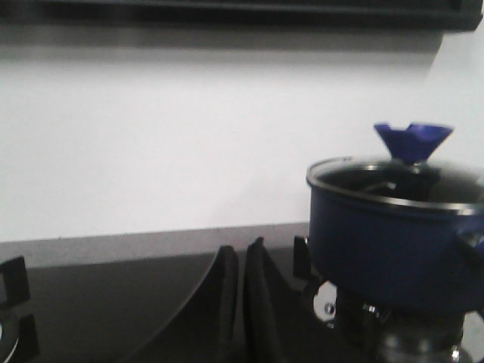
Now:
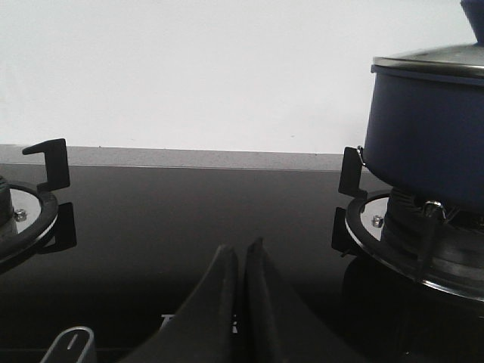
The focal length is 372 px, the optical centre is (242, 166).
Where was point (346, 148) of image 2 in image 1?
[296, 238]
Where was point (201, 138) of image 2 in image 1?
[161, 219]
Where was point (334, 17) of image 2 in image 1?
[277, 102]
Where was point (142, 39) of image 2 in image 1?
[98, 134]
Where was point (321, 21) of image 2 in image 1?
[265, 107]
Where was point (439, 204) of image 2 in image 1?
[373, 309]
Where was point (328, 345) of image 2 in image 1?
on the gripper
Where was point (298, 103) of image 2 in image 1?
[252, 180]
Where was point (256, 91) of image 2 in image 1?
[212, 171]
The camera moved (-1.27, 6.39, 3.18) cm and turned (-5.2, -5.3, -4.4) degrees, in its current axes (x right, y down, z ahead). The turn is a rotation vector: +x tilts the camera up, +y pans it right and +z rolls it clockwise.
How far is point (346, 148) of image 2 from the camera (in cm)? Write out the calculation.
Same point in image 1: (296, 238)
Lens distortion: small
Without the rotation = (296, 238) rotated by (5.2, 5.3, 4.4) degrees = (326, 210)
Shift in y = 210 − 148 = 62 px
Pixels from centre = 210 − 166 = 44 px
Depth = (focal length × move down − pixels from centre × move ahead) ÷ shift = (372 × 6.39 − 44 × 3.18) ÷ 62 = (2377.08 − 139.92) ÷ 62 = 2237.16 ÷ 62 = 36.1 cm
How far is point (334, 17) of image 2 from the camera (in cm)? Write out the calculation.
Same point in image 1: (277, 102)
Lens distortion: small
Without the rotation = (277, 102) rotated by (5.2, 5.3, 4.4) degrees = (319, 70)
Shift in y = 70 − 17 = 53 px
Pixels from centre = 70 − 166 = -96 px
Depth = (focal length × move down − pixels from centre × move ahead) ÷ shift = (372 × 6.39 − (-96) × 3.18) ÷ 53 = (2377.08 − (-305.28)) ÷ 53 = 2682.36 ÷ 53 = 50.6 cm
